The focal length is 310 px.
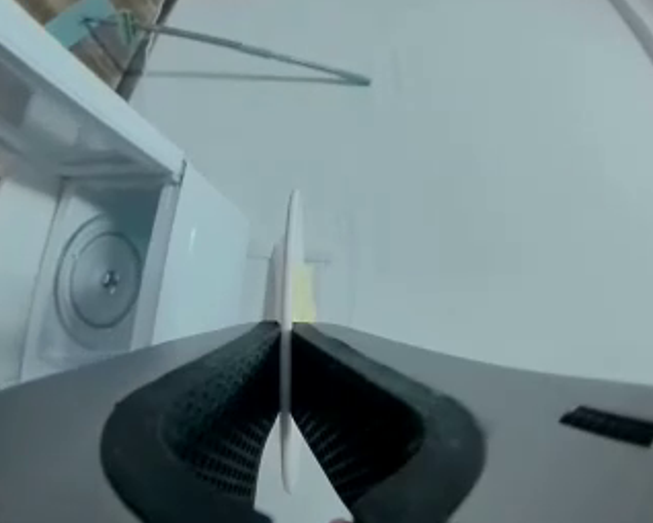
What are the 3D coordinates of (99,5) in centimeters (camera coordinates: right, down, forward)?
(-75.2, -81.7, 62.2)

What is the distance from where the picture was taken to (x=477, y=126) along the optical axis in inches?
28.23

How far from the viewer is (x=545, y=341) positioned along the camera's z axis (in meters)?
0.612

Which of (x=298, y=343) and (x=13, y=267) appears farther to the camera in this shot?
(x=13, y=267)

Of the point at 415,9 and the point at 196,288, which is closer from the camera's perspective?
the point at 196,288

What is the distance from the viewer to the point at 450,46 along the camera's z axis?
0.776 metres

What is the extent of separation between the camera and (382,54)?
2.574ft

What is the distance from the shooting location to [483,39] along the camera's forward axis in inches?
30.47

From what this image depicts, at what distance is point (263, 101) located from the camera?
77.6 centimetres

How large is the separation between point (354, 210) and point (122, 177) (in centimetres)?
48.2

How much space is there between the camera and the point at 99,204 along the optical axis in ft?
1.359

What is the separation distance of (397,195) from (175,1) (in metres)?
1.305

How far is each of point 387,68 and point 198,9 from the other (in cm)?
85.1

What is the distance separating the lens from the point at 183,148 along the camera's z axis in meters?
0.760

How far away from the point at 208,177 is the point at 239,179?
0.088 m

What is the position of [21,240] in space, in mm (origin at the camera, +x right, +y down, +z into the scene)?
(-431, 0, 326)

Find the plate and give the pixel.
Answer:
(284, 327)
